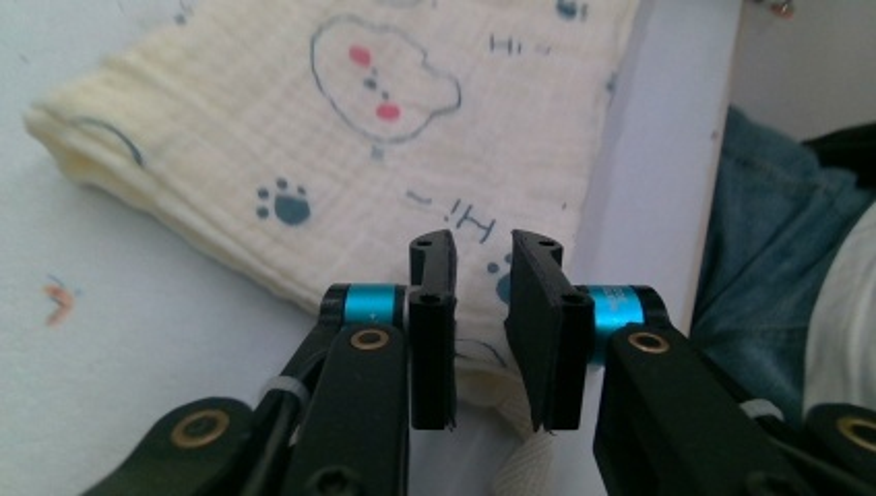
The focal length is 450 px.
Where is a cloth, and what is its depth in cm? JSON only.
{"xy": [317, 129], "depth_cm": 14.3}
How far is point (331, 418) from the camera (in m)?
0.052
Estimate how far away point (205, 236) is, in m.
0.119
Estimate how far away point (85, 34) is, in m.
0.157
